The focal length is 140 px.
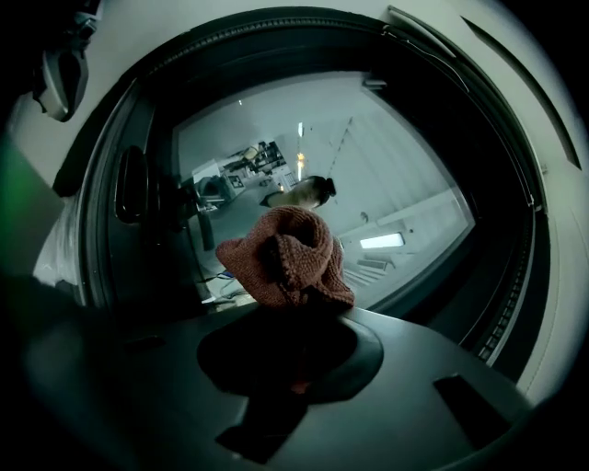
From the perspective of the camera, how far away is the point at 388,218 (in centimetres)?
187.7

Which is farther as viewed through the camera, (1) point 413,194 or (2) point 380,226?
(2) point 380,226

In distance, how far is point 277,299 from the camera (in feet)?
0.283

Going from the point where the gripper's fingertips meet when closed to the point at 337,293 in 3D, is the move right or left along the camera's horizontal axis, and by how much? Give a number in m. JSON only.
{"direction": "right", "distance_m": 0.035}

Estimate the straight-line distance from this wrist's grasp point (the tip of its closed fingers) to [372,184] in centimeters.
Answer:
248.1

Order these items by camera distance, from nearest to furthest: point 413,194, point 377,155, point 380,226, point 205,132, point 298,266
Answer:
point 298,266 → point 205,132 → point 413,194 → point 377,155 → point 380,226

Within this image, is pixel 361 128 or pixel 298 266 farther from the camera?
pixel 361 128

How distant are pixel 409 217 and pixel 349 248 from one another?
2.091 meters

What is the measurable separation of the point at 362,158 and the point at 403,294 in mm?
2431

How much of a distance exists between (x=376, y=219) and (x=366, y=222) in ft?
0.630

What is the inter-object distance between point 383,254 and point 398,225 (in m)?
0.782

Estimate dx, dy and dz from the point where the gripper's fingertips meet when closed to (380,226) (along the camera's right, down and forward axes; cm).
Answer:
(146.9, -15.4, 207.9)

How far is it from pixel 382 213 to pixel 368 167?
0.787m

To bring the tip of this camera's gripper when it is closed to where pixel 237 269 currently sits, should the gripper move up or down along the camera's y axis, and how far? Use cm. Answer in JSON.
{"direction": "up", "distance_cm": 2.8}

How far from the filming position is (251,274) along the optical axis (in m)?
0.088

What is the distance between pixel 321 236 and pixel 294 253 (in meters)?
0.021

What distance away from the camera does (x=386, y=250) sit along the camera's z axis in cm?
227.8

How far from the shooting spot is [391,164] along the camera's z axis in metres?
1.560

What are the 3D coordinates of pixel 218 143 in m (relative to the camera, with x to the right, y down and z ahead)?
(-0.313, -0.363, 0.463)

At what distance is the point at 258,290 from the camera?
0.285ft

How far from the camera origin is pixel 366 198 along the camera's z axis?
2.309m

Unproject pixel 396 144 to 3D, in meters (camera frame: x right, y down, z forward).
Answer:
(1.264, -1.108, 1.354)

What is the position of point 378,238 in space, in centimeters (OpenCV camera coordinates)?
(131.4, 9.8, 201.6)

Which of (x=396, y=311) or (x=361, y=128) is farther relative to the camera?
(x=361, y=128)

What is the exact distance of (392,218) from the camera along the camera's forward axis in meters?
1.806

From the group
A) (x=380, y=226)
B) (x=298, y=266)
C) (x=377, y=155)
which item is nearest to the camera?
(x=298, y=266)

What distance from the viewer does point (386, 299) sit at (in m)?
0.227
